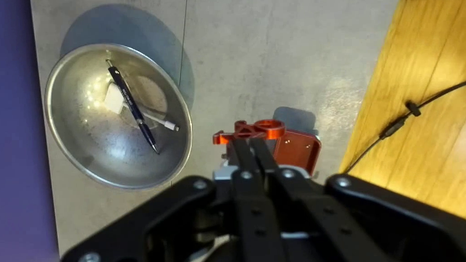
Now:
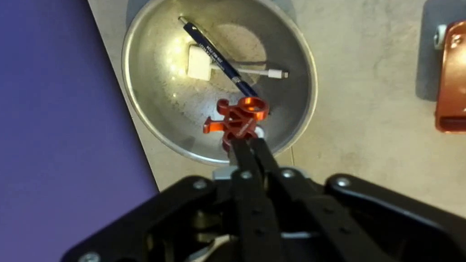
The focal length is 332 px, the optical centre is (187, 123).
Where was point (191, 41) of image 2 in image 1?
[111, 80]
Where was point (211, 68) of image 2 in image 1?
[123, 105]
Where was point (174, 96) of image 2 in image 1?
[87, 118]
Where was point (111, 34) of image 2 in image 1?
[44, 50]
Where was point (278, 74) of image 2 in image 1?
[172, 126]
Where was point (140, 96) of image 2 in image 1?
[56, 112]
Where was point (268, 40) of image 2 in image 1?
[171, 99]
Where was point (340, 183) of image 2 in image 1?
on the gripper
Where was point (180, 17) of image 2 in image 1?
[107, 60]
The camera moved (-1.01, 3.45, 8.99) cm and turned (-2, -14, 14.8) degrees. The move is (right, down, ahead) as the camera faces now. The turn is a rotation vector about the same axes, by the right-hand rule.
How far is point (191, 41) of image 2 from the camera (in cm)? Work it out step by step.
In image 1: (111, 80)
Lens distortion: small
Corrected for the turn = (111, 80) rotated by (2, 14, -14.8) degrees = (183, 80)
Disparity in y = 80 - 41 = 39 px
Pixels from centre = 80 - 123 = -43 px
Depth = (focal length * move down - pixels from centre * move ahead) / disparity = (332 * 3.45 - (-43) * 8.99) / 39 = (1145.4 - (-386.57)) / 39 = 1531.97 / 39 = 39.3 cm
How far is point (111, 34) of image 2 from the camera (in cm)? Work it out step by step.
In image 1: (44, 50)
Lens distortion: small
Corrected for the turn = (44, 50) rotated by (2, 14, -14.8) degrees = (117, 70)
Disparity in y = 70 - 34 = 36 px
Pixels from centre = 70 - 123 = -53 px
Depth = (focal length * move down - pixels from centre * move ahead) / disparity = (332 * 3.45 - (-53) * 8.99) / 36 = (1145.4 - (-476.47)) / 36 = 1621.87 / 36 = 45.1 cm
